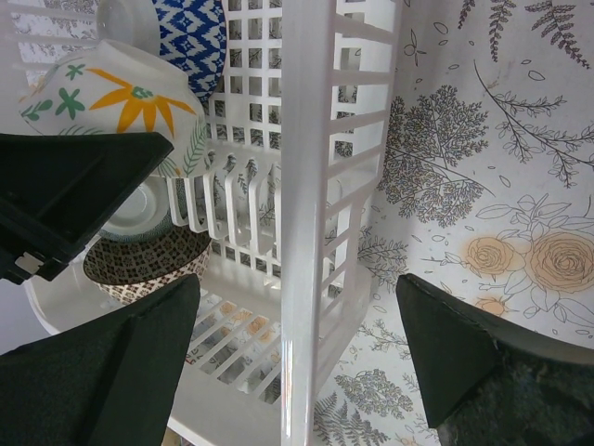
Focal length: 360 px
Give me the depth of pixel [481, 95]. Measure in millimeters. Around 212 mm.
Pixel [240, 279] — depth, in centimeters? Around 36.9 cm.
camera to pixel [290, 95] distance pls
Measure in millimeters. Around 116 mm.
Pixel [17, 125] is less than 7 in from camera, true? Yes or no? No.
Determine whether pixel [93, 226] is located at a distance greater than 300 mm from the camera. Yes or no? No.
